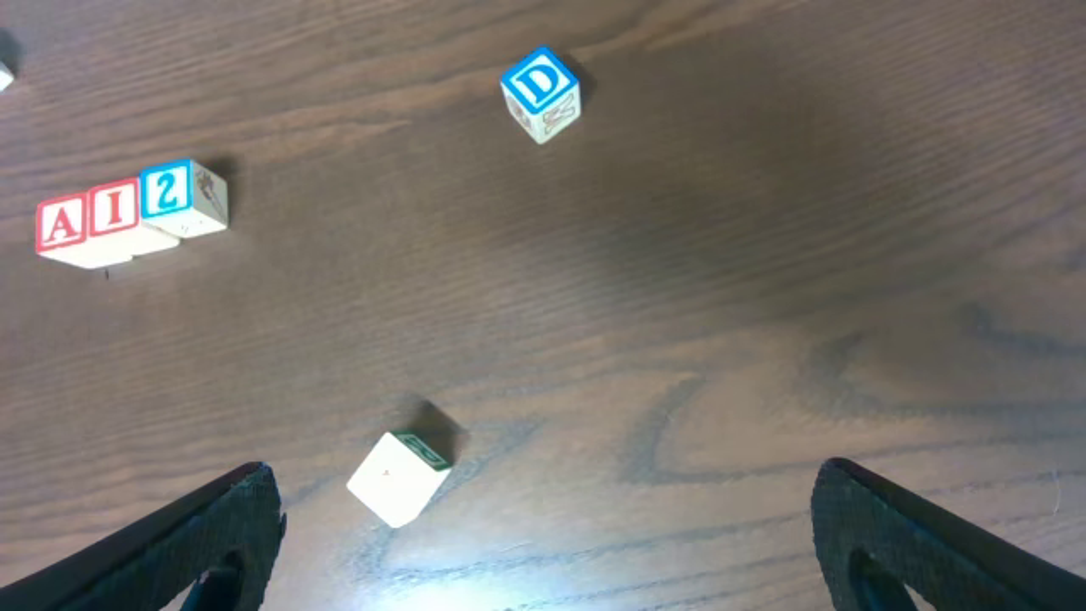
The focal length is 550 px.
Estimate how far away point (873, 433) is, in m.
0.252
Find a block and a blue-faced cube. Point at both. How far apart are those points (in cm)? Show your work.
Block: pixel (540, 85), depth ≈ 27.5 cm
Blue-faced cube: pixel (182, 189), depth ≈ 28.6 cm
Offset across the image ≈ 19.3 cm
Depth offset = 28.6 - 27.5 = 1.1 cm
Distance = sqrt(offset across the image^2 + depth offset^2) = sqrt(19.3^2 + 1.1^2) = 19.3 cm
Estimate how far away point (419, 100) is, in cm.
31.5
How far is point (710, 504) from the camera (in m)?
0.254
